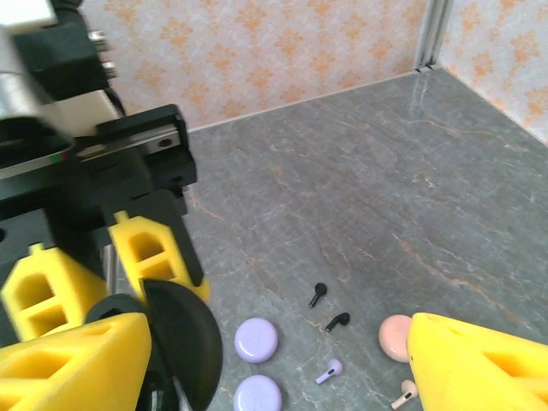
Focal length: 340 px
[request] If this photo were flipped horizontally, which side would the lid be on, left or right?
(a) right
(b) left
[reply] a
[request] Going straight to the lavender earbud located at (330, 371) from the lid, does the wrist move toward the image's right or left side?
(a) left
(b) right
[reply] b
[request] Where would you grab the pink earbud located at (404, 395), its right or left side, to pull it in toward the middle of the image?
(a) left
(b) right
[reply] a
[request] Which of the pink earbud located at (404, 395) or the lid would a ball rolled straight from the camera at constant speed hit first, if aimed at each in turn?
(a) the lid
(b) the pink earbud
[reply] a
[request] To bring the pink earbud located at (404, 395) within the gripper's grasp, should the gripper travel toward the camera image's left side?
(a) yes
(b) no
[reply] b
